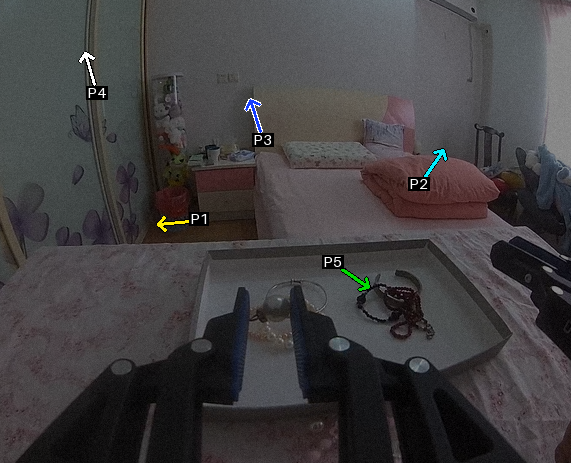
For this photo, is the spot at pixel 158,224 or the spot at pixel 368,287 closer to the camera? The spot at pixel 368,287
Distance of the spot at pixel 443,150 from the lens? 2.40 m
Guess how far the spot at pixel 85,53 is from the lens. 0.81 m
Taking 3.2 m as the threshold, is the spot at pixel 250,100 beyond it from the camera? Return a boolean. False
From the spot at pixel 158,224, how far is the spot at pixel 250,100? 1.24 m
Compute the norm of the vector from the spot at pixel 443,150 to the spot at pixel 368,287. 2.81 m
